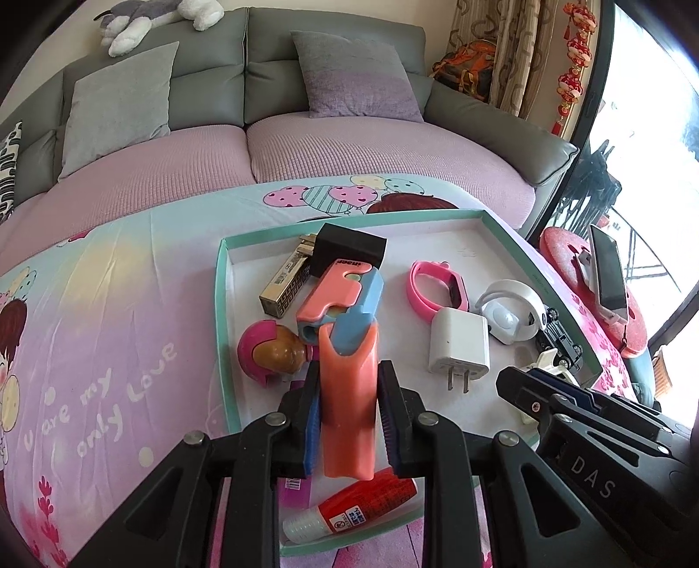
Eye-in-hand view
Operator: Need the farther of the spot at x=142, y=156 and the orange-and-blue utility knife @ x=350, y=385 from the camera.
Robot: the spot at x=142, y=156
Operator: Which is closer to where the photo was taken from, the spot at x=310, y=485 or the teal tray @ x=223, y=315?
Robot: the spot at x=310, y=485
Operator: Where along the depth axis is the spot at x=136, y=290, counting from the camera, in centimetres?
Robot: 19.4 centimetres
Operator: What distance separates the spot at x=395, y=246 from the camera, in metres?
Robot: 0.257 metres
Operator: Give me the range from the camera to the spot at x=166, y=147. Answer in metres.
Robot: 0.440 metres
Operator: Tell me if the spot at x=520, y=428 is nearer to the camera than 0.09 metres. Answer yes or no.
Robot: no
